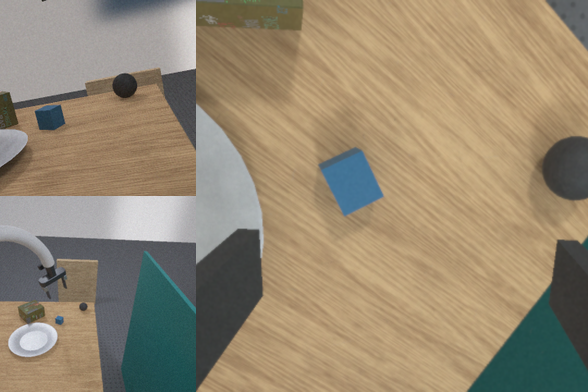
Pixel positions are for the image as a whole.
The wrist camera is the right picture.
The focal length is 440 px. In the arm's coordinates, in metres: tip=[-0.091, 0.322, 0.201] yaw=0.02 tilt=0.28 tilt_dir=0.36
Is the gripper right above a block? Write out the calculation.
Block: pixel (351, 180)
Where the gripper would land: (347, 186)
Error right in the picture ~ 0.002 m
Error up in the picture ~ 0.005 m
Picture right, in the arm's axes = (cos(yaw), sin(yaw)) = (cos(0.02), sin(0.02)) = (1.000, 0.020)
Picture up, in the arm's axes = (-sin(yaw), cos(yaw)) = (-0.020, 1.000)
Move = error right * picture right + error up * picture up = 0.002 * (1.000, 0.020) + 0.005 * (-0.020, 1.000) = (0.002, 0.005) m
New position = tip + move = (-0.091, 0.322) + (0.002, 0.005) = (-0.089, 0.327) m
Distance to move = sqrt(0.002**2 + 0.005**2) = 0.005 m
Lined up (within 0.02 m)? 0.005 < 0.02, so yes
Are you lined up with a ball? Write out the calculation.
Ball: pixel (576, 168)
Where the gripper would land: (347, 186)
Error right in the picture ~ 0.178 m
Error up in the picture ~ 0.016 m
Picture right, in the arm's axes = (cos(yaw), sin(yaw)) = (cos(0.02), sin(0.02)) = (1.000, 0.020)
Picture up, in the arm's axes = (-sin(yaw), cos(yaw)) = (-0.020, 1.000)
Move = error right * picture right + error up * picture up = 0.178 * (1.000, 0.020) + 0.016 * (-0.020, 1.000) = (0.178, 0.020) m
New position = tip + move = (-0.091, 0.322) + (0.178, 0.020) = (0.087, 0.342) m
Distance to move = sqrt(0.178**2 + 0.020**2) = 0.179 m
Lined up (within 0.02 m)? 0.179 >= 0.02, so no
